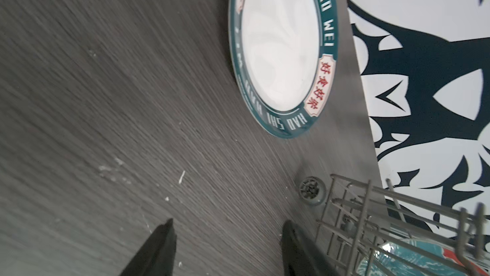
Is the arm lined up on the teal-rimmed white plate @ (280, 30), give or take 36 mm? no
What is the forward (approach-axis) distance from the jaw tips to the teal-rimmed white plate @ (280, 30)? Around 186 mm forward.
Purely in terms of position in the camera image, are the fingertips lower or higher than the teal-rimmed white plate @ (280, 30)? The fingertips are lower in the camera image.
